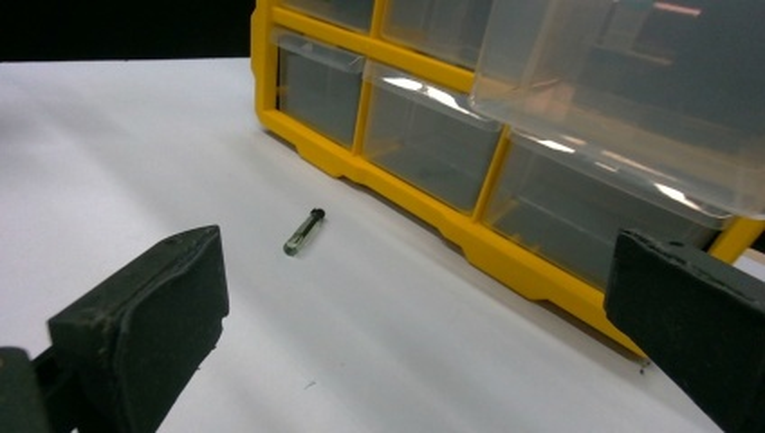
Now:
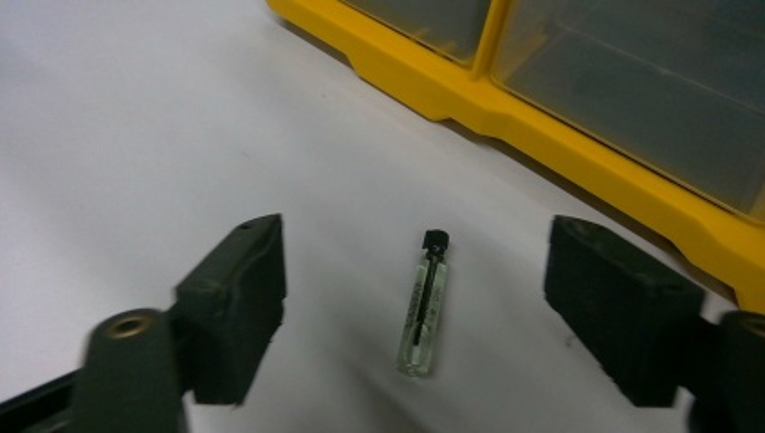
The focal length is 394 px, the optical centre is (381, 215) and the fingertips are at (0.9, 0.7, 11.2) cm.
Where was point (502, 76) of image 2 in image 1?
[369, 156]
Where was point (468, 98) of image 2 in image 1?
[349, 162]
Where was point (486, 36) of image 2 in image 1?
[357, 133]
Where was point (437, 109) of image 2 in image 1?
[336, 170]
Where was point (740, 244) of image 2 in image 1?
[459, 222]
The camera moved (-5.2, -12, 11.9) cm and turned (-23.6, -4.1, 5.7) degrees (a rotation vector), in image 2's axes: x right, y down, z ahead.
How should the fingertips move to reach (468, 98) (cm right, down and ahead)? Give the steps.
Match in image 1: (349, 162)
Lens distortion: small
Without the rotation = (349, 162) rotated by (23.6, 4.1, -5.7) degrees = (360, -21)
Shift in y = -21 - 98 = -119 px
Pixels from centre = -21 - 215 = -236 px
Depth = (focal length * move down - pixels from centre * move ahead) / shift = (394 * (-12) - (-236) * 11.9) / (-119) = (-4728 - (-2808.4)) / (-119) = -1919.6 / (-119) = 16.1 cm
Right of the camera = (x - centre x) * depth / focal length = (468 - 381) * 16.1 / 394 = 3.6 cm
Down from the camera = (y - centre y) * depth / focal length = (98 - 215) * 16.1 / 394 = -4.8 cm
From the fingertips = (right, down, depth) - fingertips = (3.6, -4.8, 16.1) - (0.9, 0.7, 11.2) = (2.7, -5.5, 4.9) cm
Between the fingers? no
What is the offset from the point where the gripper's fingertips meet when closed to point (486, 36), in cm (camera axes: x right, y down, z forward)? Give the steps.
Match in image 1: (357, 133)
Lens distortion: small
Without the rotation = (357, 133) rotated by (23.6, 4.1, -5.7) degrees = (365, -62)
Shift in x = 365 - 486 = -121 px
Pixels from centre = 365 - 381 = -16 px
Depth = (focal length * move right - pixels from centre * move ahead) / shift = (394 * (-5.2) - (-16) * 11.9) / (-121) = (-2048.8 - (-190.4)) / (-121) = -1858.4 / (-121) = 15.4 cm
Right of the camera = (x - centre x) * depth / focal length = (486 - 381) * 15.4 / 394 = 4.1 cm
Down from the camera = (y - centre y) * depth / focal length = (36 - 215) * 15.4 / 394 = -7.0 cm
From the fingertips = (right, down, depth) - fingertips = (4.1, -7.0, 15.4) - (0.9, 0.7, 11.2) = (3.2, -7.7, 4.2) cm
Between the fingers? no
